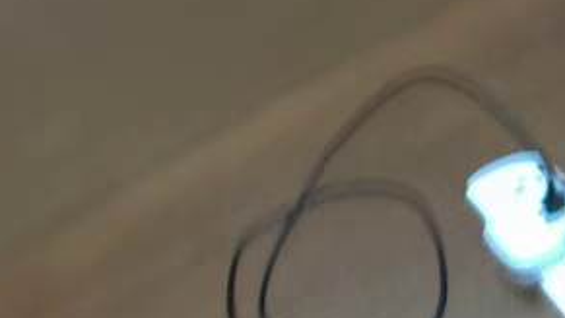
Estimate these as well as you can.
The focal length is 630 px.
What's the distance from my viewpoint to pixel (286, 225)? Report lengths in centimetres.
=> 61.5 centimeters
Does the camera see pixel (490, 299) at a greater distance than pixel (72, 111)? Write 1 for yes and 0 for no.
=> 0
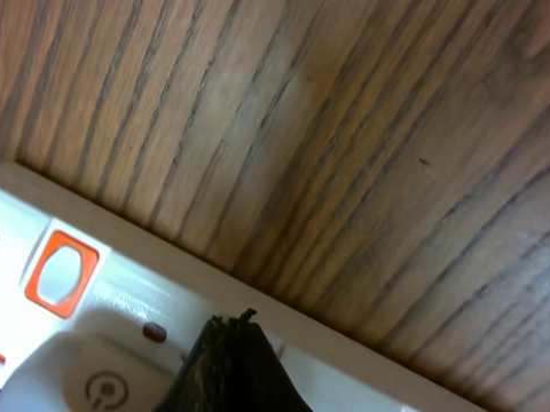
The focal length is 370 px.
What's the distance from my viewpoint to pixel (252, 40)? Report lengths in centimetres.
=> 9.5 centimeters
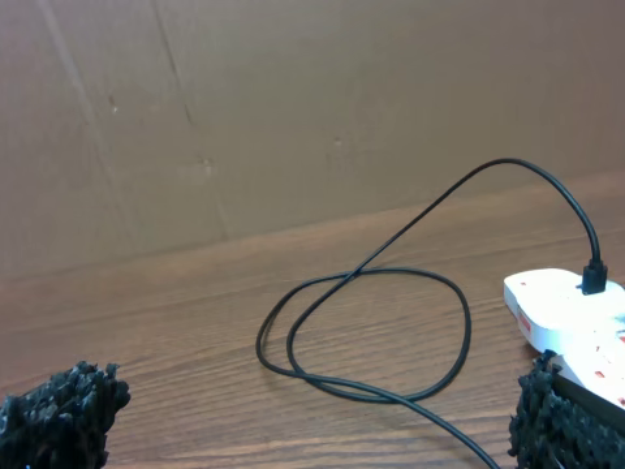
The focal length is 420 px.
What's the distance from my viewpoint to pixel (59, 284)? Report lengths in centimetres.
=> 64.3 centimeters
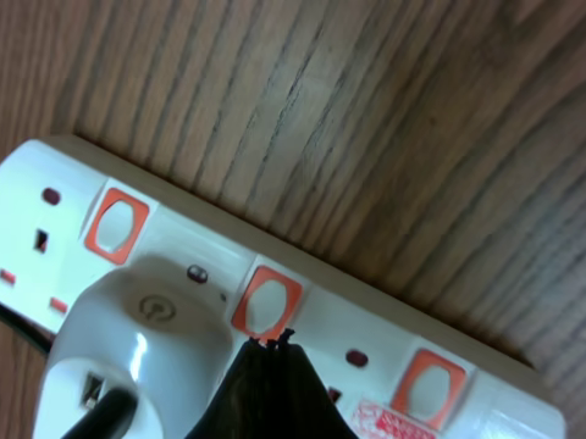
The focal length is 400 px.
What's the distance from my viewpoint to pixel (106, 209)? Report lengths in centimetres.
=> 12.3 centimeters
